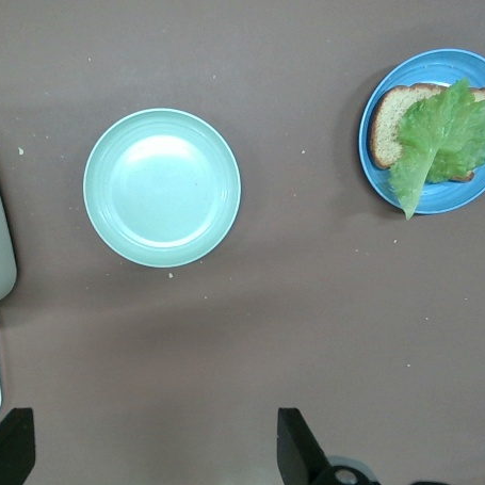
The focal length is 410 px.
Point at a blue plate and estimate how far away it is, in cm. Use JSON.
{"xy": [437, 66], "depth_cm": 50.9}
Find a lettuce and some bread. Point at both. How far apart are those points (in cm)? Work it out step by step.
Lettuce: at (443, 130), depth ≈ 48.5 cm
Bread: at (394, 103), depth ≈ 50.5 cm
Gap in the image plane ≈ 6.2 cm
Depth gap = 50.5 − 48.5 = 2.0 cm
Total distance = √(gap in the image plane² + depth gap²) = √(6.2² + 2.0²) = 6.5 cm
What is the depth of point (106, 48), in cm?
50.4
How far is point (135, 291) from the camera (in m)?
0.575
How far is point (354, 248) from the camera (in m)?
0.567
